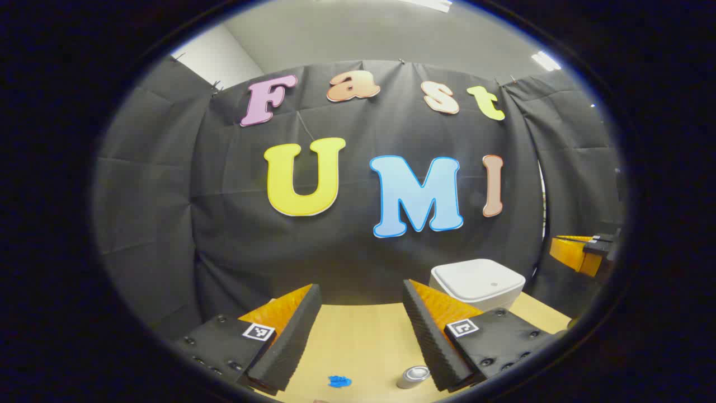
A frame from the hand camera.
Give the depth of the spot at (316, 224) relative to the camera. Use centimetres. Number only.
68
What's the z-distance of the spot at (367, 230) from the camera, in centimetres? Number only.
68
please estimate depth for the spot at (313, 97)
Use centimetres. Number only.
72
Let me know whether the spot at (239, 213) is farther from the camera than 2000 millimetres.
No
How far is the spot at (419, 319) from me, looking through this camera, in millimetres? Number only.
87
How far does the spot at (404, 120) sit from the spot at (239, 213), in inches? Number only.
35
